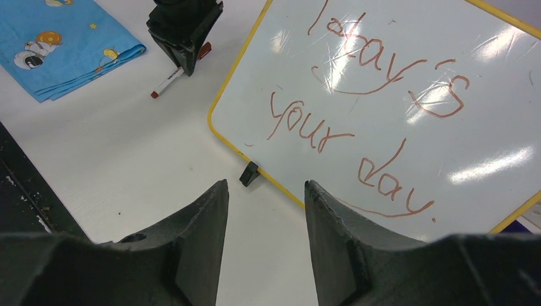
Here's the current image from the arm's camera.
Between the point at (23, 20) and the point at (400, 238), the nearer to the camera turns out to be the point at (400, 238).
Comparing the point at (29, 65) and the point at (353, 196), the more distant object is the point at (29, 65).
The scene depth at the point at (209, 88) is eighteen inches.
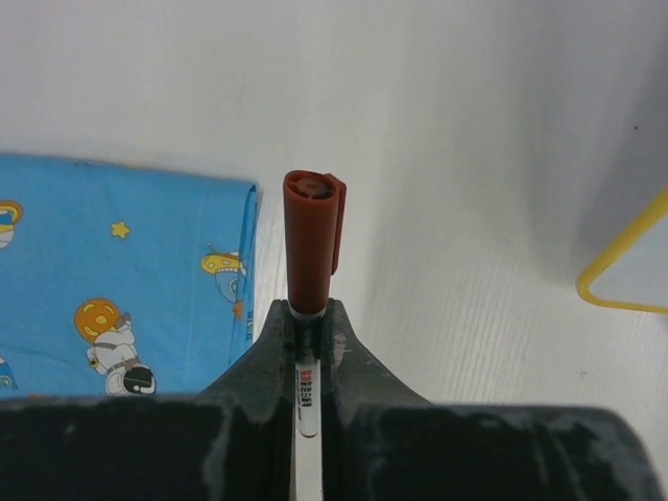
Between the point at (120, 232) and the point at (307, 227), the nearer to the camera turns out to be the point at (307, 227).
The scene depth at the point at (406, 351) is twelve inches.
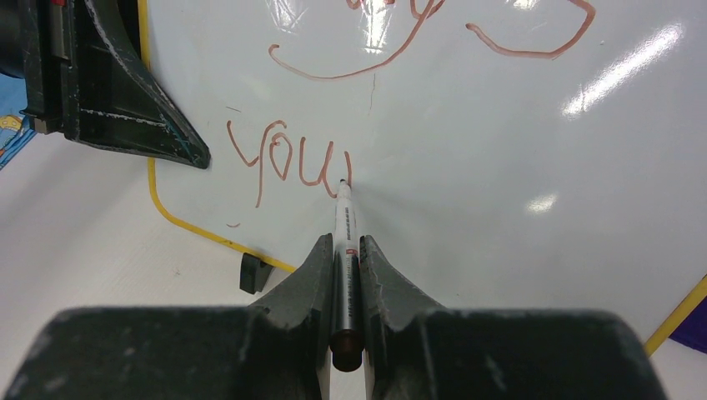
Between the point at (683, 17) and the point at (27, 45), the nearer to the camera turns out to be the point at (683, 17).
The scene depth at the point at (337, 357) is four inches.
